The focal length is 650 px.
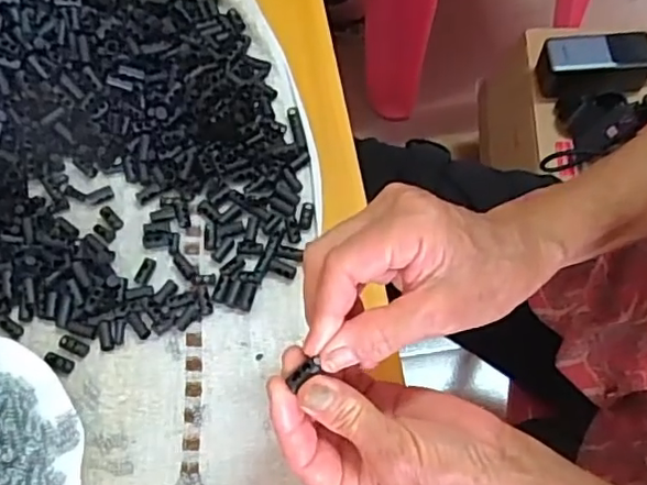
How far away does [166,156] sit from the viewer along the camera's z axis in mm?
479

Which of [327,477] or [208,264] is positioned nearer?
[327,477]

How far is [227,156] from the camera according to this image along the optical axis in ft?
1.570

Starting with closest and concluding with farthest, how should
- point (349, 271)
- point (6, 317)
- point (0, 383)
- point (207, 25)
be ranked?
1. point (349, 271)
2. point (0, 383)
3. point (6, 317)
4. point (207, 25)

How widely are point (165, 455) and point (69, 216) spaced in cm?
19.1

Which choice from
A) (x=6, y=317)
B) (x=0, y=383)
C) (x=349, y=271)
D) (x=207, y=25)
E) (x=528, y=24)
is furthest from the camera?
(x=528, y=24)

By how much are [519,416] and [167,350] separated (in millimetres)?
326

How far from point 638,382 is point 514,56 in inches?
39.16

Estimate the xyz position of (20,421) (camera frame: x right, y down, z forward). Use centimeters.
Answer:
(-18.2, 10.8, 38.5)

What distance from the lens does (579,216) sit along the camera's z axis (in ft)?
1.121

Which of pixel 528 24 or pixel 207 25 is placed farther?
pixel 528 24

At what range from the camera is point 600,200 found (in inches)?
14.04

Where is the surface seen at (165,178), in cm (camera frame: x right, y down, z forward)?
(-11.3, -4.5, 47.7)

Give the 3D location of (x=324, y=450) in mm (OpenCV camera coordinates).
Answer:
(0, 105, 321)

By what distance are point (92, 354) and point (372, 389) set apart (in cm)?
19.3

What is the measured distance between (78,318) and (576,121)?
2.066 ft

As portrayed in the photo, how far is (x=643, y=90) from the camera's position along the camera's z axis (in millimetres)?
844

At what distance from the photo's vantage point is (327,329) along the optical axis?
0.311m

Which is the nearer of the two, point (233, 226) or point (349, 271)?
point (349, 271)

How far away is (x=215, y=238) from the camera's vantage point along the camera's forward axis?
18.09 inches

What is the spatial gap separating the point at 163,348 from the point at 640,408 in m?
0.308

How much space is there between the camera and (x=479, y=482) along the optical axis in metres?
0.302

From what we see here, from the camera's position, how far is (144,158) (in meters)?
0.483
